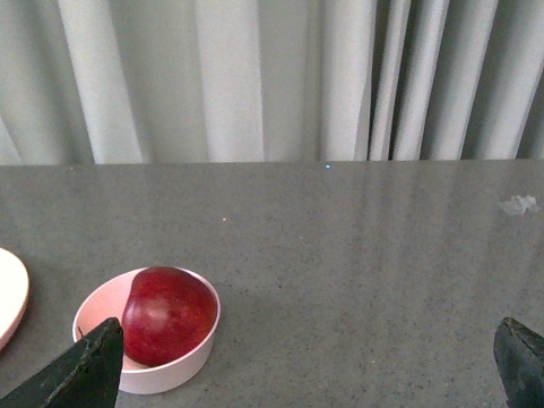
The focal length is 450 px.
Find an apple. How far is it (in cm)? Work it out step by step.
Location: (170, 312)
Opposite edges: (125, 304), (208, 332)
Span in pixels = sqrt((208 - 125)^2 + (332 - 304)^2) = 88 px
Real span: about 6.8 cm
Distance from the camera = focal length * real span / span in pixels = 450 * 6.8 / 88 = 34.8 cm
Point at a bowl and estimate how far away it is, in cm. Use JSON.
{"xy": [106, 300], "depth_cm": 41.6}
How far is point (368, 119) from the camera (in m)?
0.692
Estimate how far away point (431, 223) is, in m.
0.579
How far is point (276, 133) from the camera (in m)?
0.712
